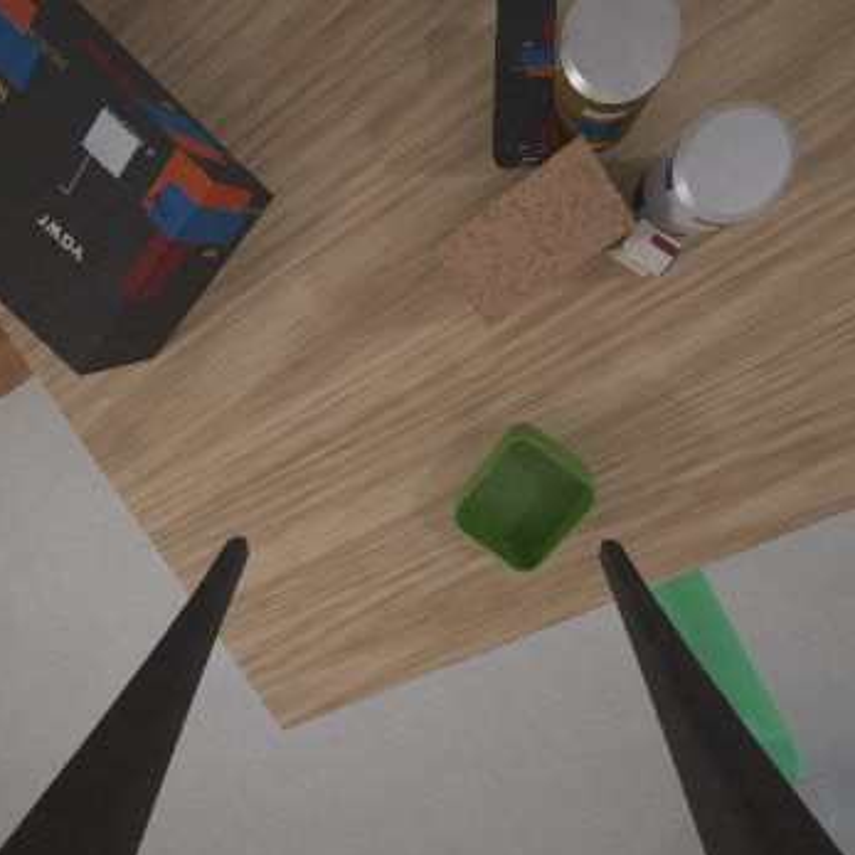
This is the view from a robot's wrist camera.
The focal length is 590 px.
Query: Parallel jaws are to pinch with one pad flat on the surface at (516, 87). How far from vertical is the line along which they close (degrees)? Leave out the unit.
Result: 0
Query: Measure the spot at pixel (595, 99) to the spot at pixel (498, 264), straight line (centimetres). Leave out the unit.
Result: 8.7
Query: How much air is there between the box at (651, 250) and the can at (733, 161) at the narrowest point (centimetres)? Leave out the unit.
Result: 0.7
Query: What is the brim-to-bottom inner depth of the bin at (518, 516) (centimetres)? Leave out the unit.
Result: 4.1
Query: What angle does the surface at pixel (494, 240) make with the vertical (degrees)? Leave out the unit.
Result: 90
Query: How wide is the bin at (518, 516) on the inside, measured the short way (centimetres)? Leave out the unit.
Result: 7.4
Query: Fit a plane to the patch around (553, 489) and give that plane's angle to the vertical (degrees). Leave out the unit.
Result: 90
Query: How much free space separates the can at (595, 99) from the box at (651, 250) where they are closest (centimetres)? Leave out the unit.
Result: 5.1
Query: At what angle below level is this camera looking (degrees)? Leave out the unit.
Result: 72
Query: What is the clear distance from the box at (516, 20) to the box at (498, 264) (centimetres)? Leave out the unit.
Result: 1.1
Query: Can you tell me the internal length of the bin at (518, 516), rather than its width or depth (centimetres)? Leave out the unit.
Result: 8.6
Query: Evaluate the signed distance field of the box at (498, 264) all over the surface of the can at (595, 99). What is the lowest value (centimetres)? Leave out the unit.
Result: 1.2
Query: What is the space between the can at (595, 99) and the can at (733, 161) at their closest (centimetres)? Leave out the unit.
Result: 2.5
